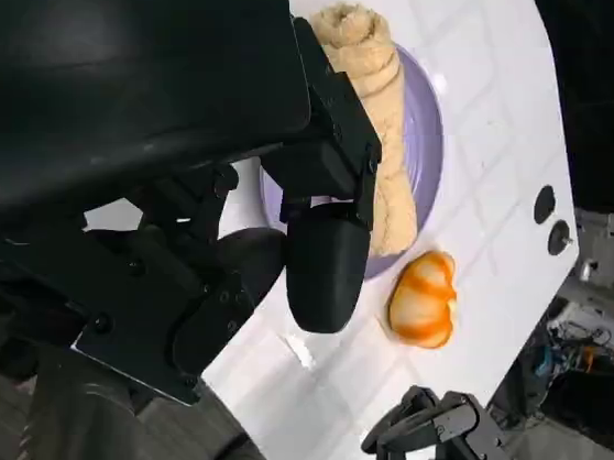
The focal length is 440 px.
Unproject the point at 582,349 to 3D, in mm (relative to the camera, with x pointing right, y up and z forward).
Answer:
(1298, -565, 1980)

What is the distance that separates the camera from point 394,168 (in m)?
0.313

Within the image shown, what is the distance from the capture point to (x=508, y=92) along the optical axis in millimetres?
501

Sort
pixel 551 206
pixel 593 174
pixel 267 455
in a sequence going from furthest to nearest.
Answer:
pixel 593 174 → pixel 551 206 → pixel 267 455

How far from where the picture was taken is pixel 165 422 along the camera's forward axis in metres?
0.998

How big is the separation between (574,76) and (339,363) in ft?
2.420

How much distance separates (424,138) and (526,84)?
21.7cm

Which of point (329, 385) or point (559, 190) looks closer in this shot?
point (329, 385)

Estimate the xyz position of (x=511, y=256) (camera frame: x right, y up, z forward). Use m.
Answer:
(0.279, -0.037, 0.585)

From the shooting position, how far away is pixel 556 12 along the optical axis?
2.480 ft

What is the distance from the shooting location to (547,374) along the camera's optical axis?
3.744ft

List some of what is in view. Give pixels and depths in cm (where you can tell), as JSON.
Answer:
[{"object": "towel", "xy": [376, 107]}, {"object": "plate", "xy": [426, 139], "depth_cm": 40.4}]

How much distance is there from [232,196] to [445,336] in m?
0.264

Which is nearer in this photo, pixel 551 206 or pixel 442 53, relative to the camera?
pixel 442 53

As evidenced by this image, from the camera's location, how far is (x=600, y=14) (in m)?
0.713

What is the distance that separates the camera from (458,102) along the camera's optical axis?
446mm

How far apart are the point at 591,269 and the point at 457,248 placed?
2.015 meters

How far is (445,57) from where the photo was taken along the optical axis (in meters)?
0.420
